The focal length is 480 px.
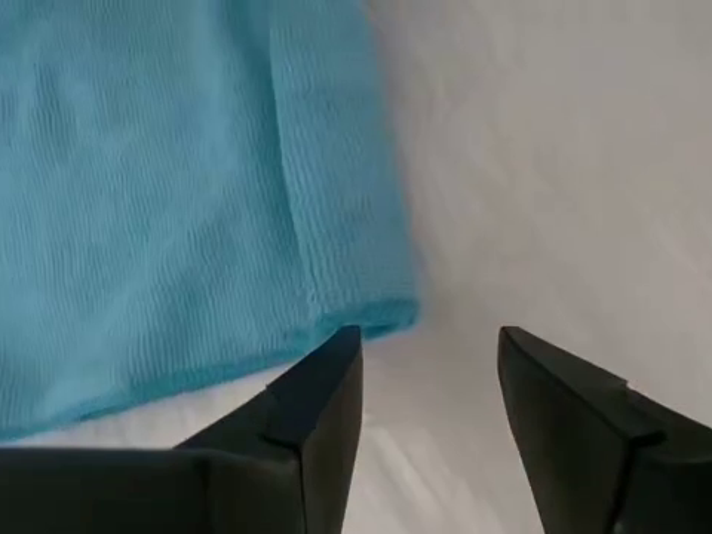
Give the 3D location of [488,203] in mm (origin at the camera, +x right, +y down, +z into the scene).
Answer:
(51, -24, 179)

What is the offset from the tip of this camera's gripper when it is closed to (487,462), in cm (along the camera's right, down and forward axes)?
(2.8, 4.9, 5.9)

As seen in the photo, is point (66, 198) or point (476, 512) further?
point (66, 198)

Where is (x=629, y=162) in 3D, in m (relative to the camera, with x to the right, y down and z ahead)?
(0.101, -0.039, 0.170)

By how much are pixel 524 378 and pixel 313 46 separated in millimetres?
155

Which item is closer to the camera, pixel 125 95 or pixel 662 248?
pixel 662 248

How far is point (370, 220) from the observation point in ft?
0.573

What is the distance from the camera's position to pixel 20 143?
22.4 cm

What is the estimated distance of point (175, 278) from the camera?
20.0 cm

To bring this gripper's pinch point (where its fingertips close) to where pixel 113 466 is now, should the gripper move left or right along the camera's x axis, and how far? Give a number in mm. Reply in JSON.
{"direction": "left", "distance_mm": 36}

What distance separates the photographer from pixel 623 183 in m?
0.169

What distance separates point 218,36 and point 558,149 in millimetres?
150

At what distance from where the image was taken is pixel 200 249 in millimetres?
199

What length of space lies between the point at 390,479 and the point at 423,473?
0.012m

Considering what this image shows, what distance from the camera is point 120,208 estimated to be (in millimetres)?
210

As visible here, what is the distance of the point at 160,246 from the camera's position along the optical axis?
202 mm

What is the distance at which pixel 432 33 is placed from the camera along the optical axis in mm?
193

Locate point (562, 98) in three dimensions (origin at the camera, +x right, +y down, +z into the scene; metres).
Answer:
(0.079, -0.065, 0.178)

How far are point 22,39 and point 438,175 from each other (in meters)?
0.202

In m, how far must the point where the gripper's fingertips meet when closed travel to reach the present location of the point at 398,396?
0.074

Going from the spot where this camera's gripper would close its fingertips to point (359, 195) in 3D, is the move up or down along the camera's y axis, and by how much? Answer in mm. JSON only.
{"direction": "up", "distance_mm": 47}

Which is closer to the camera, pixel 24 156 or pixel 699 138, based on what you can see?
pixel 699 138

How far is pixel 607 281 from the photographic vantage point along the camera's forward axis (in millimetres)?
166

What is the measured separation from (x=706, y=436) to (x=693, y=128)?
0.153 meters

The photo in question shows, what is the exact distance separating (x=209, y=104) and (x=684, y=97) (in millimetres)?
187
